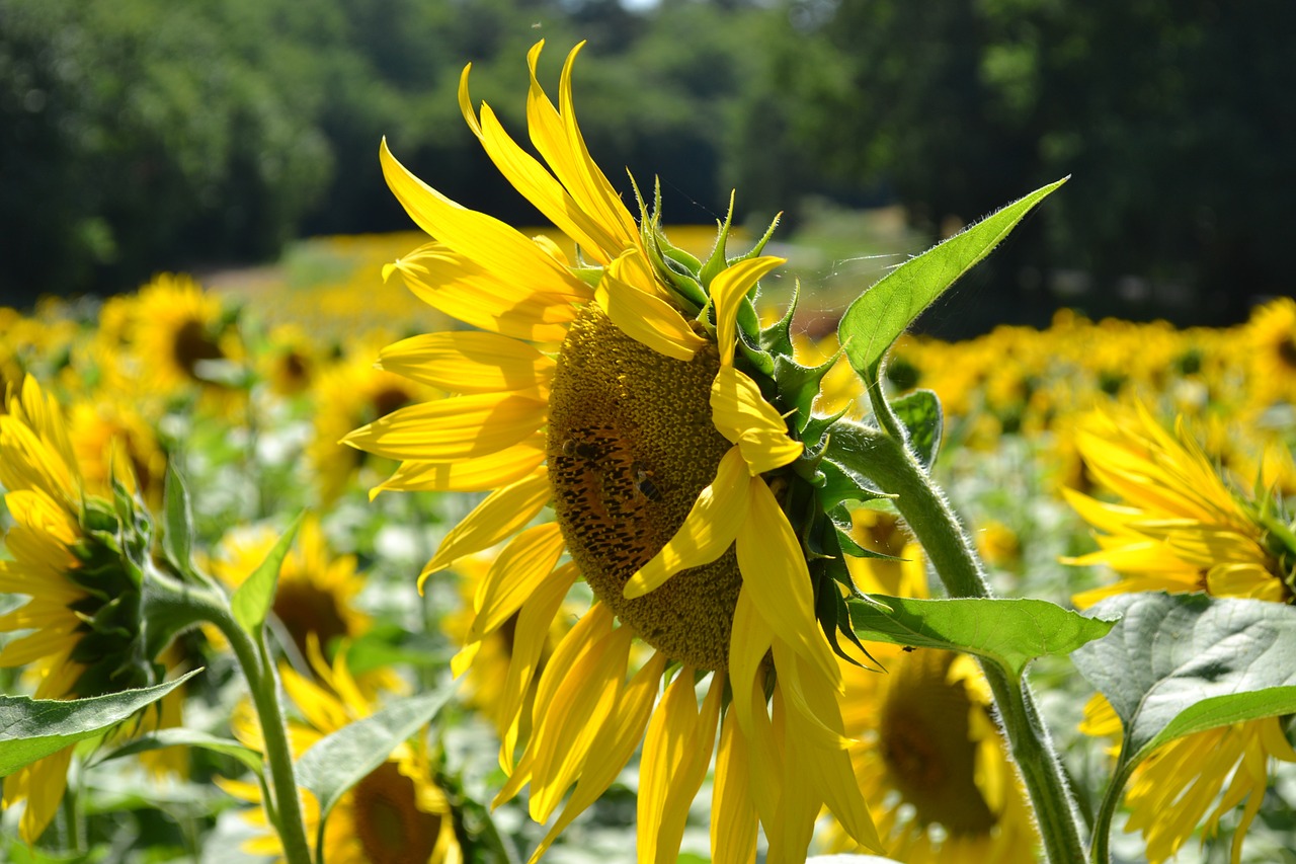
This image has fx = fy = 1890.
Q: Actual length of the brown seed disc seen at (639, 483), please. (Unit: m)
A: 0.119 m.
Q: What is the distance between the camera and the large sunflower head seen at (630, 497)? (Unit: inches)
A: 24.1 in.
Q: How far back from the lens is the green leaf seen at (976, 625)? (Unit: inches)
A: 20.8 in.
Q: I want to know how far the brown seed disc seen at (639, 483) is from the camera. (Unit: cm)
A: 60.6 cm.
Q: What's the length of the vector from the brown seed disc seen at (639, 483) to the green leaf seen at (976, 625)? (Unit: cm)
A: 12.8 cm.
